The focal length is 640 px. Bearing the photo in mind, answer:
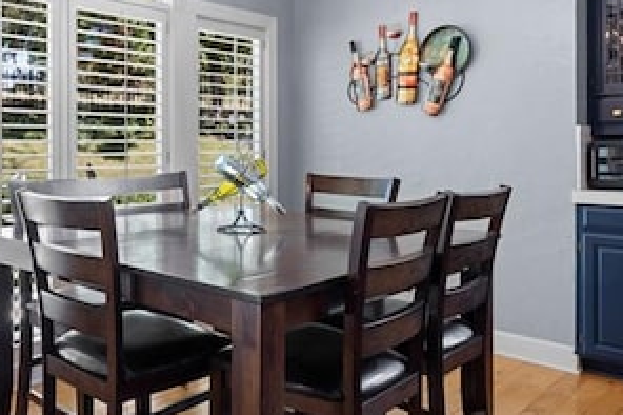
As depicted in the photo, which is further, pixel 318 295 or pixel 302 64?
pixel 302 64

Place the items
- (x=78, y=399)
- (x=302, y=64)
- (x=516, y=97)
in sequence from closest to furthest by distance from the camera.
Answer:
(x=78, y=399), (x=516, y=97), (x=302, y=64)

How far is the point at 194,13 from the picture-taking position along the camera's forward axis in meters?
3.88

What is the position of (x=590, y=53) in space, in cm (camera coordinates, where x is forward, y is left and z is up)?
(397, -152, 89)

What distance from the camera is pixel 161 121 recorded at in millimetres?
3759

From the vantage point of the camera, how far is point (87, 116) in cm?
329

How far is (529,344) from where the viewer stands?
4.10m

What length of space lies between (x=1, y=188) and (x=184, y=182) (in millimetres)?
896

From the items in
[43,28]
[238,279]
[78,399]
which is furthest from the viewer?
[43,28]

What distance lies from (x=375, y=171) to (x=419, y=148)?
351 millimetres

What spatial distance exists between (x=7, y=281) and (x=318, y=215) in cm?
136

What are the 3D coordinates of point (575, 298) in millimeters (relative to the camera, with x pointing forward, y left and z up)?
(3947, -1375, -467)

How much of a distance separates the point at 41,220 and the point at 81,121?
168 cm

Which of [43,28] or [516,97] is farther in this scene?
[516,97]

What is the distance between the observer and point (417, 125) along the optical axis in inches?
172

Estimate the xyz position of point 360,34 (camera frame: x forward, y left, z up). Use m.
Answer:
(4.51, -0.32, 1.20)

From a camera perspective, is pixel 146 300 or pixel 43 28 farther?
pixel 43 28

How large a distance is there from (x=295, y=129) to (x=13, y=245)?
3.02 m

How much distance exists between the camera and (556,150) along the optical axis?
393cm

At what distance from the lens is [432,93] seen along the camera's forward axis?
13.9 feet

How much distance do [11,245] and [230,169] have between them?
0.83 metres

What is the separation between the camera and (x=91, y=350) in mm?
1876

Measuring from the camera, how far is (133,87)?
357cm
